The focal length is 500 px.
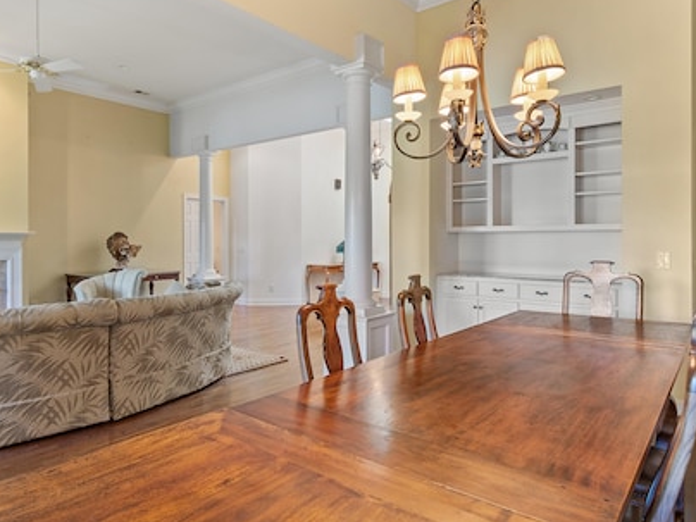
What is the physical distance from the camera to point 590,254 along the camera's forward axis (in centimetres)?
483

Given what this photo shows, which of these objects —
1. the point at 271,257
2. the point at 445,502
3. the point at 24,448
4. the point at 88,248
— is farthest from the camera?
the point at 271,257

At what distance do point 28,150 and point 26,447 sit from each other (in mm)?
4288

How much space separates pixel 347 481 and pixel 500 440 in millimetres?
470

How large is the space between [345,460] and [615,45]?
405 centimetres

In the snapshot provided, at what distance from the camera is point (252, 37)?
5066mm

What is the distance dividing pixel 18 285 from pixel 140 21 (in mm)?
3272

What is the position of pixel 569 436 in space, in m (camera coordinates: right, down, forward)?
(0.56, 0.45, 1.40)

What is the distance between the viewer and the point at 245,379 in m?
4.23

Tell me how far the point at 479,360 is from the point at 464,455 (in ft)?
3.17

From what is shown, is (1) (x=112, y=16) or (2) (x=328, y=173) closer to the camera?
(1) (x=112, y=16)

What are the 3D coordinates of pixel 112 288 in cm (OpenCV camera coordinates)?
(-248, 29, 501)

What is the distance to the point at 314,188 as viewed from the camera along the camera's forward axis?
379 inches

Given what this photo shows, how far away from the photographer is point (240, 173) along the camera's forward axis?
9083mm

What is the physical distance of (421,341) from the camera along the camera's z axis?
8.38 ft

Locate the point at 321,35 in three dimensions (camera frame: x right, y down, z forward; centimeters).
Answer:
(-20, -161, 353)

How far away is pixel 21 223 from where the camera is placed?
5.39m

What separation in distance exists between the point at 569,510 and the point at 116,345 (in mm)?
2923

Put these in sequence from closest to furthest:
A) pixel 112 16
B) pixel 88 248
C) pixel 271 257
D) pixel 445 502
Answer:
pixel 445 502, pixel 112 16, pixel 88 248, pixel 271 257

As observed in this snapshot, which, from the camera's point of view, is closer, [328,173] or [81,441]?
[81,441]

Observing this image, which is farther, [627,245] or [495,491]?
[627,245]

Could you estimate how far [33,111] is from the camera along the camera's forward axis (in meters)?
5.96

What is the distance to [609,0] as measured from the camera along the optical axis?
400 cm
